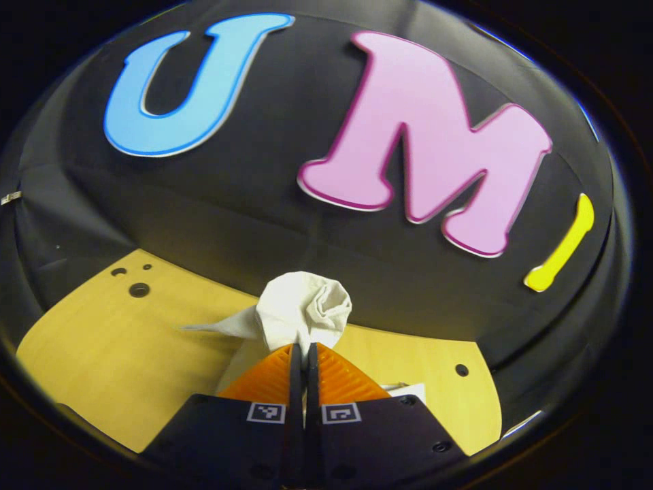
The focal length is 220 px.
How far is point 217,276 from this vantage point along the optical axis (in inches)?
17.02

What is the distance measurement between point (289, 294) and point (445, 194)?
0.241 metres

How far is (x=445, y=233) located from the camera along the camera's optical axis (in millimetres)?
289

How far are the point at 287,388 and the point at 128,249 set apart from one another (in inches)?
25.80

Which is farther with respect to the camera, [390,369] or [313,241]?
[390,369]

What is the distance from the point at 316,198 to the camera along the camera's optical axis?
0.277 metres

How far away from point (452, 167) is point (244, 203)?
0.950 ft

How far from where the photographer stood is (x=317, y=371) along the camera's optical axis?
9.7cm

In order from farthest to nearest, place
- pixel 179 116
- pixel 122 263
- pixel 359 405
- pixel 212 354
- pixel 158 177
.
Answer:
pixel 122 263
pixel 212 354
pixel 158 177
pixel 179 116
pixel 359 405

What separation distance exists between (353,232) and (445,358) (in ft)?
1.701

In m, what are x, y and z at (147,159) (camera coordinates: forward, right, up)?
(0.235, -0.280, 0.160)

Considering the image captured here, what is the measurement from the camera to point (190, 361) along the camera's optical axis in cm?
27.8

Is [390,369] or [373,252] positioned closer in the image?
[373,252]

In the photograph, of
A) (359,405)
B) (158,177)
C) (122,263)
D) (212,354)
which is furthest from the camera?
(122,263)

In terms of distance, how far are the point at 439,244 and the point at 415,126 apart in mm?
196

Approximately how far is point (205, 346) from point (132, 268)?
1.075 ft

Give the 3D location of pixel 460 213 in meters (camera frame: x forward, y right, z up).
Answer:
(0.267, 0.193, 0.052)

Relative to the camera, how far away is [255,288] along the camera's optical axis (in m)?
0.442

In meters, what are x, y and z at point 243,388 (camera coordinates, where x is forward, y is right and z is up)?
(0.076, -0.037, -0.077)

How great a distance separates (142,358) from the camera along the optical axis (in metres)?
0.227

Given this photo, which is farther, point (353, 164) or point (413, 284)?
point (413, 284)

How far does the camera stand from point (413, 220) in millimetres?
283

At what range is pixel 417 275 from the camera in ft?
1.152
